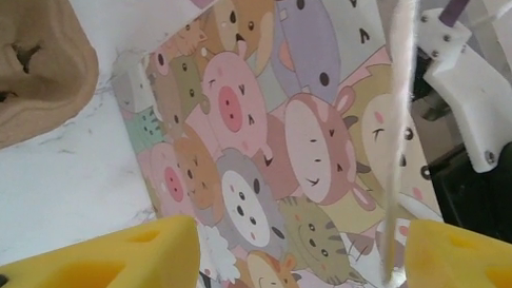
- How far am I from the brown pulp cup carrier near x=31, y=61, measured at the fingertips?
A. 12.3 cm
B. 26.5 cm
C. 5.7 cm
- B
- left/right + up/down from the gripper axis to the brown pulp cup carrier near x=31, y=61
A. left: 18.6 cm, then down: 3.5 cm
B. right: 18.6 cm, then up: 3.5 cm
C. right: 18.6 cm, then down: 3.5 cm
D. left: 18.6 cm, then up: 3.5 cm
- A
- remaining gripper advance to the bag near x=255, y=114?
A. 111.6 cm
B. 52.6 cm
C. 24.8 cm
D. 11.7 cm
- D
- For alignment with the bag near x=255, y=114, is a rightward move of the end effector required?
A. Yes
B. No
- B
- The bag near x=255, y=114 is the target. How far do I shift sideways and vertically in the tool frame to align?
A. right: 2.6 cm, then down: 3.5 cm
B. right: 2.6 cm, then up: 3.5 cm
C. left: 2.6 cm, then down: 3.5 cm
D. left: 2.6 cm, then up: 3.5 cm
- C
